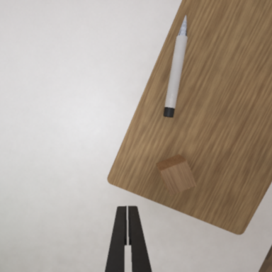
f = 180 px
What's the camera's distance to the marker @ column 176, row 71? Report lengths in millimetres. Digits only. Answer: 213
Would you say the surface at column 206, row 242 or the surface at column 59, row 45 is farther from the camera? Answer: surface at column 206, row 242
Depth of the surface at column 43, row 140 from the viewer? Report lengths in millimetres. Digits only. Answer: 226
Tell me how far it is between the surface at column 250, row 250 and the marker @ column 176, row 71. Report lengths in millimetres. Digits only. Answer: 262
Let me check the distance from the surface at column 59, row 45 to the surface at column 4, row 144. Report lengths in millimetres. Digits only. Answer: 142
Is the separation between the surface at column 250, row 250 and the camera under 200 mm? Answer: No.
